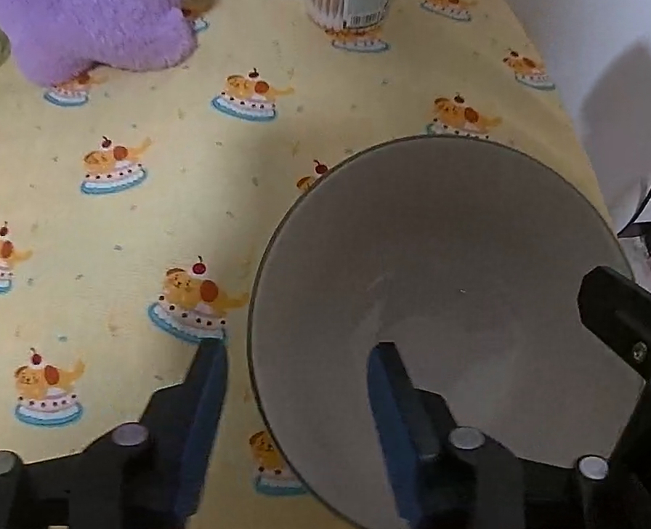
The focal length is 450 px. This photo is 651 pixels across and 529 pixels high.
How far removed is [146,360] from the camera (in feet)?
0.581

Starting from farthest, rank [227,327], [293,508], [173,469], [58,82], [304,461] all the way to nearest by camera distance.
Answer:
[58,82]
[227,327]
[293,508]
[304,461]
[173,469]

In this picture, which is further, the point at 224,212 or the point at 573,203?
the point at 224,212

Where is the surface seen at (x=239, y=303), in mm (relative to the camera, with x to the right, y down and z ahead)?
(-37, 17, 188)

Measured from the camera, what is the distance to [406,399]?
89mm

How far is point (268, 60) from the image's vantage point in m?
0.238

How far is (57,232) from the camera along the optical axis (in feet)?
0.638

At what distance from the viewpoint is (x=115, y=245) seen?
194 mm

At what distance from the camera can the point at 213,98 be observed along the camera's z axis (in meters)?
0.227

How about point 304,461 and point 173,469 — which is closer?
point 173,469

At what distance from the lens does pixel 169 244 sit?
19.6 cm

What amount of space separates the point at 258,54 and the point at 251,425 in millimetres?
201

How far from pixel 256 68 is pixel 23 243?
0.161 m

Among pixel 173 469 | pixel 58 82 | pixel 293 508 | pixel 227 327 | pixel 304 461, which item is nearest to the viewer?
pixel 173 469

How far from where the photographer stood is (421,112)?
0.755 feet

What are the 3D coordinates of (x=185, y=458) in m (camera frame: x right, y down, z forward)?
(-0.026, 0.038, 0.077)

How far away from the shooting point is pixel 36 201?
20.0 cm

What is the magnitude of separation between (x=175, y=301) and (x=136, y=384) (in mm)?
40

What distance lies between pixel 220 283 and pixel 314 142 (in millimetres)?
85

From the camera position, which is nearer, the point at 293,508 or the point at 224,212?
the point at 293,508

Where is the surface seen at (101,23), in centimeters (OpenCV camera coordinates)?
(-11.5, -12.4, 18.5)

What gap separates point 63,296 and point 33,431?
0.219 feet
